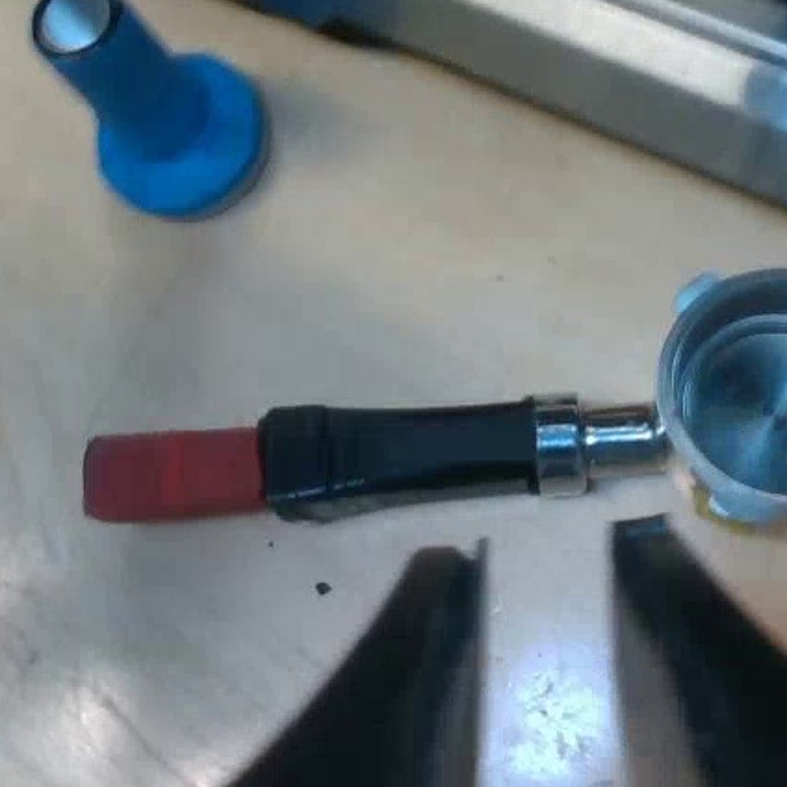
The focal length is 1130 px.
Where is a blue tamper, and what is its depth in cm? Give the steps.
Pixel: (160, 101)
Edges: (33, 38), (253, 183)
Apparent size = sqrt((253 - 33)**2 + (183 - 38)**2) = 263 px
Actual size ~ 7.3 cm
Distance from the camera = focal length * actual size / apparent size = 1130 * 7.3 / 263 = 31.4 cm
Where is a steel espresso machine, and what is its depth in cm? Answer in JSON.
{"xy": [745, 26], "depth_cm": 26.9}
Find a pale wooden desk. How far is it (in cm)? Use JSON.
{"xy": [466, 268], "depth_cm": 32.4}
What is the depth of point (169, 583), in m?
0.31
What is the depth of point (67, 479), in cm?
32.3
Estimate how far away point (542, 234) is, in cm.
32.4
